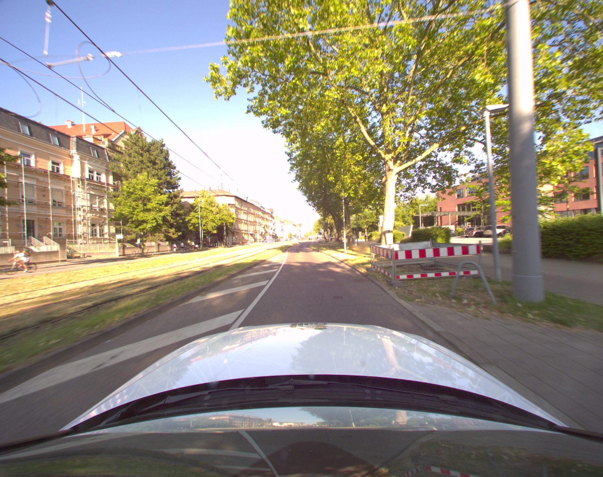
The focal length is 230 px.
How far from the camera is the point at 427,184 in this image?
17.0 meters

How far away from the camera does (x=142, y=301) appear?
5.71 meters

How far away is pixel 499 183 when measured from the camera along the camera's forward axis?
13314 mm

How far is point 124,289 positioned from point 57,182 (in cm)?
3850

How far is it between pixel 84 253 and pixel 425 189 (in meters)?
42.9

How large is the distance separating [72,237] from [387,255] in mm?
45363

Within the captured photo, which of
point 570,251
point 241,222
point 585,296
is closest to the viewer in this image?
point 585,296

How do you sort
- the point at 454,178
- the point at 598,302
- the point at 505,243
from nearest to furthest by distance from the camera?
1. the point at 598,302
2. the point at 505,243
3. the point at 454,178

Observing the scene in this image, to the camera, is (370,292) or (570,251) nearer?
(370,292)

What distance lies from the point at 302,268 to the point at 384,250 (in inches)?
213

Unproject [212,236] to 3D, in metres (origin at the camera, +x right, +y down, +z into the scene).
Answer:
(-26.74, -0.05, 64.71)

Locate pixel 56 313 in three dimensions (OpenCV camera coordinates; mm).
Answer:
(-5778, 1750, 5234)

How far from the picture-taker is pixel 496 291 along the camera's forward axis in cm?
502

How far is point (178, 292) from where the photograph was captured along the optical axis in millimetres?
6501

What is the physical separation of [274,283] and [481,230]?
37.6 metres

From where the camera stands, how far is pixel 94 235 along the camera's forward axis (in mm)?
34787

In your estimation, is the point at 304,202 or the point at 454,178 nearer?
the point at 454,178

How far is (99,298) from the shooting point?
6632 mm

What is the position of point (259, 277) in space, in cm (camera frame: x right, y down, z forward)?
(-190, 166, 936)

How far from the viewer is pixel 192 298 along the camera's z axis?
610 cm

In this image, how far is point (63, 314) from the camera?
16.7 feet

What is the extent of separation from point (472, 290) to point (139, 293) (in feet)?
30.7

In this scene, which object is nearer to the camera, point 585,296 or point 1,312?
point 585,296
